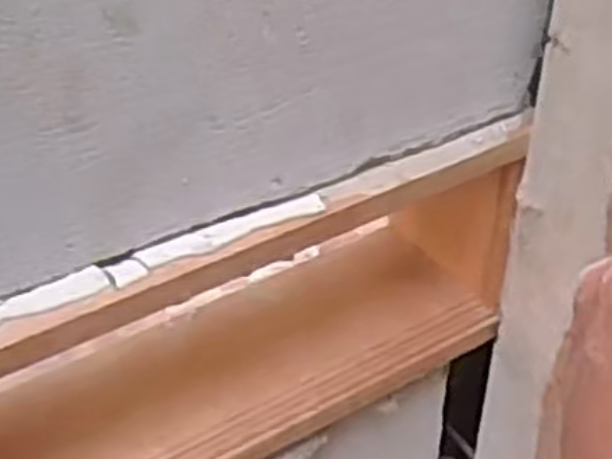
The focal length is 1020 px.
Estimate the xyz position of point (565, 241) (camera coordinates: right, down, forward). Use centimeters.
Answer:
(13.9, 0.6, 54.3)

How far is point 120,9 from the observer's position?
0.376 meters

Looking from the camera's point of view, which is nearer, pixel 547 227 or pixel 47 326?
pixel 47 326

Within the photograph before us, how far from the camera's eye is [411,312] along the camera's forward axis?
602 mm

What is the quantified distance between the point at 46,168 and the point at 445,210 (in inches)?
11.35

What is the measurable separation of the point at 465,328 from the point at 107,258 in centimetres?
25.2

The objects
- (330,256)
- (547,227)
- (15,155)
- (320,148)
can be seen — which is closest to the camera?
(15,155)

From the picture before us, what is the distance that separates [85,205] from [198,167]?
0.165 feet

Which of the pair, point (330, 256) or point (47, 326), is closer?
point (47, 326)

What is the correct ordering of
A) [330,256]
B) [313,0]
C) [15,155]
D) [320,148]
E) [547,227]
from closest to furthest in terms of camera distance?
[15,155] < [313,0] < [320,148] < [547,227] < [330,256]

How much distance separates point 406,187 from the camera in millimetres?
496

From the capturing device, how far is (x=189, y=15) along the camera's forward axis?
393 millimetres

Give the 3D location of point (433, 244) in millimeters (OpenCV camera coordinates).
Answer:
(79, 9, 632)

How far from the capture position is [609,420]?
1.076 feet

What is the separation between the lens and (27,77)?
0.370 meters

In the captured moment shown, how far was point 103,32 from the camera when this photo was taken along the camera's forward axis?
1.237 ft

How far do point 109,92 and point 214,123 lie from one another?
0.052 m

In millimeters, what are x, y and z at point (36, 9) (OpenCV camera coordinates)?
(-94, -77, 359)

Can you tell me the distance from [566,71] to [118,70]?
224 mm

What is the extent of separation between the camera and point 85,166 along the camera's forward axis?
15.87 inches

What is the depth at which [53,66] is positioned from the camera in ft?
1.224

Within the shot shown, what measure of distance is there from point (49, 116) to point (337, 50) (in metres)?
0.134

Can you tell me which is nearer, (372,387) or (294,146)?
(294,146)
